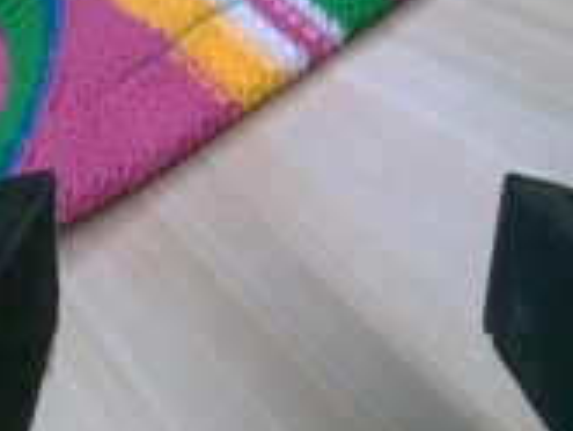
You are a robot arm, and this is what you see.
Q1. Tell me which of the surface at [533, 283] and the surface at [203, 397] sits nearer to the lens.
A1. surface at [533, 283]

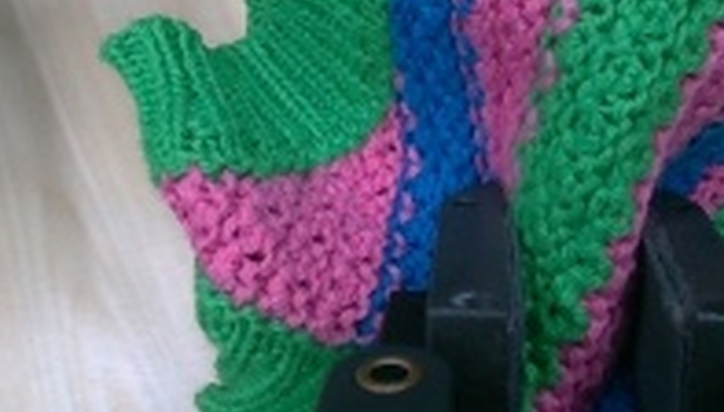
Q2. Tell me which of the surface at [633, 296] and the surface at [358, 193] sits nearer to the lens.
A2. surface at [633, 296]

